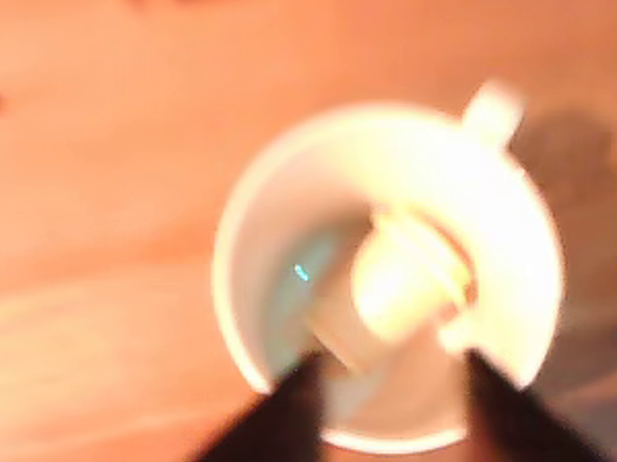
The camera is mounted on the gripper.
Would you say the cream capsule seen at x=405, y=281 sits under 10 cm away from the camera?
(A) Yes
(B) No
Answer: B
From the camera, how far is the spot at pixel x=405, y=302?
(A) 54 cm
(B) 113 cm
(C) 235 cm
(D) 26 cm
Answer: D
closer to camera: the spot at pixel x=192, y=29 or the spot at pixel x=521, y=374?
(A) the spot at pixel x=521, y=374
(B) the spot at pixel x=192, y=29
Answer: A
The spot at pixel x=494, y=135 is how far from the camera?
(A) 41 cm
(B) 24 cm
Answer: B
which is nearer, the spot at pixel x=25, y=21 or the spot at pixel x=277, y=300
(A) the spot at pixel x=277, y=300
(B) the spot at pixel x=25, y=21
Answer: A
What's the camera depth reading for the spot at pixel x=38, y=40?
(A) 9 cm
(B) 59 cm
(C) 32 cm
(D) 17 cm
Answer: C
